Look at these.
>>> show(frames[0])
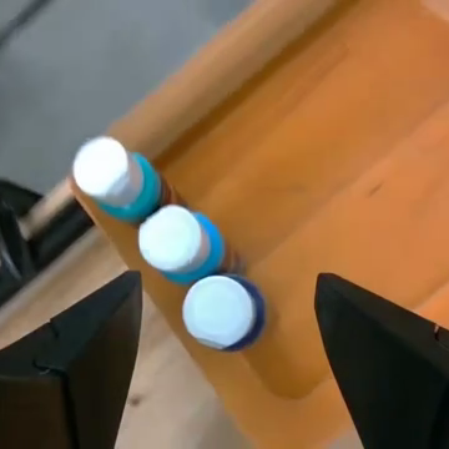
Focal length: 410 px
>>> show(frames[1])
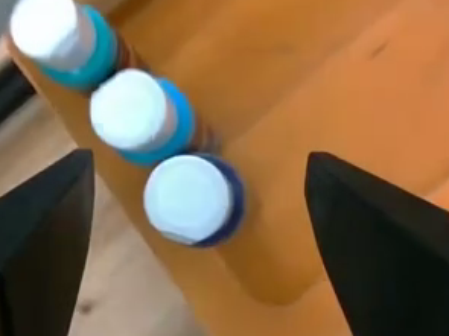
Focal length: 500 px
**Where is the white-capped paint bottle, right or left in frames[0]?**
left

